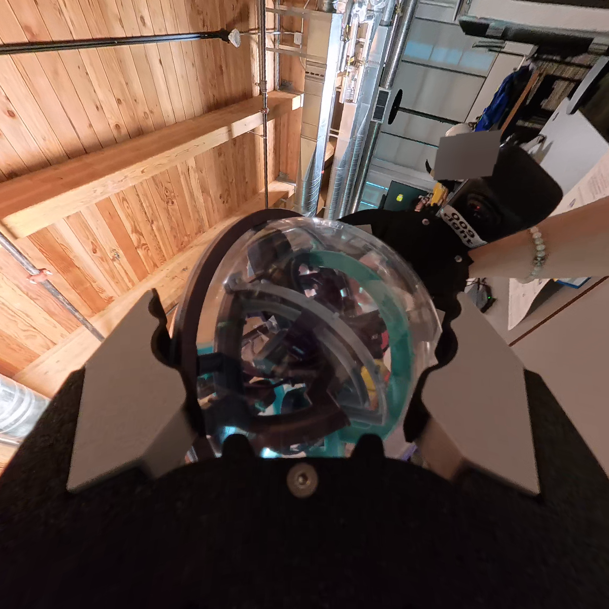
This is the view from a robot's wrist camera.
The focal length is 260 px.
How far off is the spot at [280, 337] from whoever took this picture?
11.4 centimeters
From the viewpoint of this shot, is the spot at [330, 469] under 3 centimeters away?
nope
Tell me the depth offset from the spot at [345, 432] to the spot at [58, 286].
199.0 centimeters
